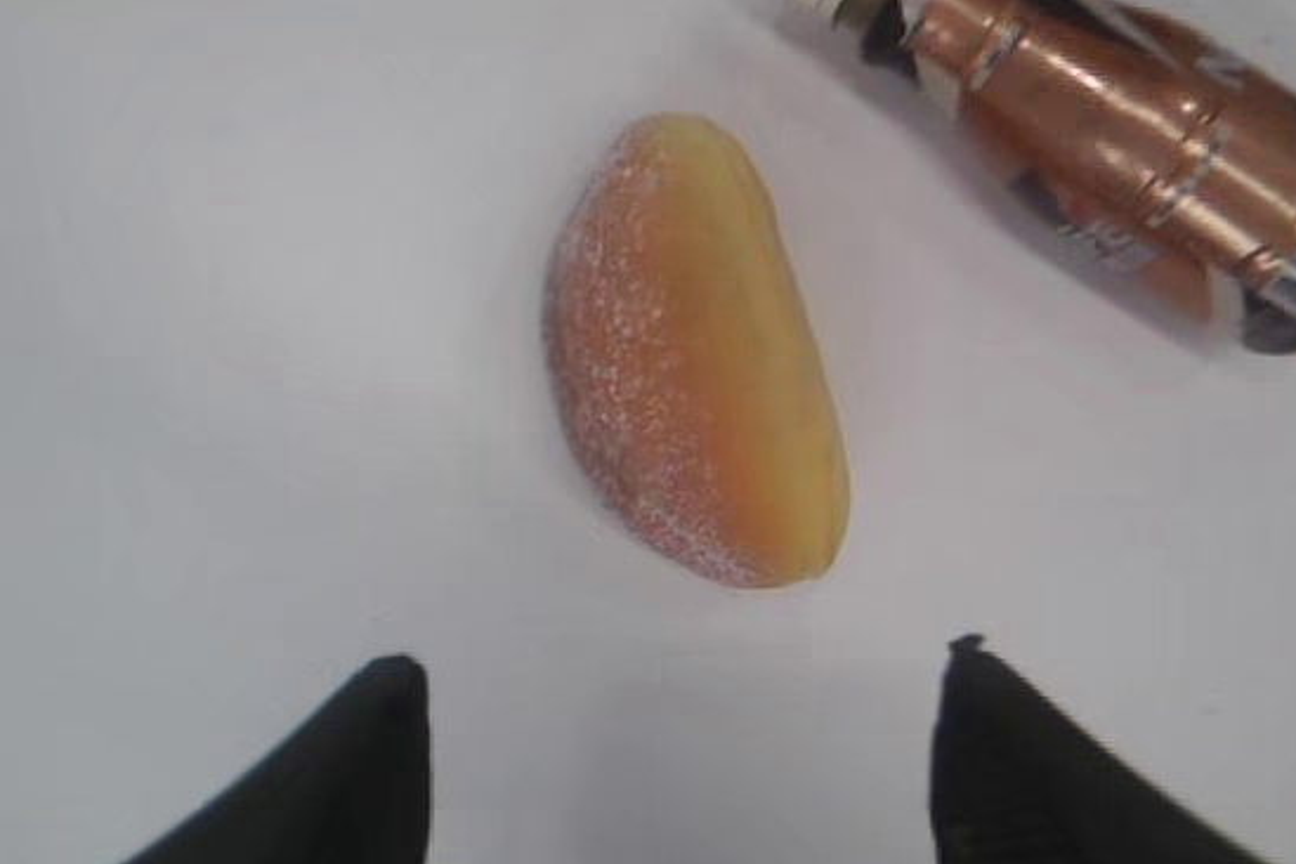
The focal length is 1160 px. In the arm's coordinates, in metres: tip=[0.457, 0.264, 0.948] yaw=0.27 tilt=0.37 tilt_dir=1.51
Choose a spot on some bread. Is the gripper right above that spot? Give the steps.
Bread: pixel (697, 350)
Where the gripper would land: (583, 538)
Offset right in the picture ≈ 0.021 m
Offset up in the picture ≈ 0.047 m
Picture right, in the arm's axes = (cos(yaw), sin(yaw)) = (cos(0.27), sin(0.27)) = (0.964, 0.267)
Picture up, in the arm's axes = (-sin(yaw), cos(yaw)) = (-0.267, 0.964)
Move = offset right × picture right + offset up × picture up = 0.021 × (0.964, 0.267) + 0.047 × (-0.267, 0.964) = (0.008, 0.051) m
New position = tip + move = (0.457, 0.264) + (0.008, 0.051) = (0.465, 0.315) m
Length of the move = √(0.008² + 0.051²) = 0.052 m
Lined up (within 0.02 m)? 0.052 ≥ 0.02, so no
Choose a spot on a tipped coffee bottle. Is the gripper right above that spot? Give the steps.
Tipped coffee bottle: pixel (1134, 121)
Where the gripper would land: (583, 538)
Offset right in the picture ≈ 0.126 m
Offset up in the picture ≈ 0.102 m
Picture right, in the arm's axes = (cos(yaw), sin(yaw)) = (cos(0.27), sin(0.27)) = (0.964, 0.267)
Picture up, in the arm's axes = (-sin(yaw), cos(yaw)) = (-0.267, 0.964)
Move = offset right × picture right + offset up × picture up = 0.126 × (0.964, 0.267) + 0.102 × (-0.267, 0.964) = (0.094, 0.132) m
New position = tip + move = (0.457, 0.264) + (0.094, 0.132) = (0.551, 0.396) m
Length of the move = √(0.094² + 0.132²) = 0.162 m
Lined up (within 0.02 m)? 0.162 ≥ 0.02, so no
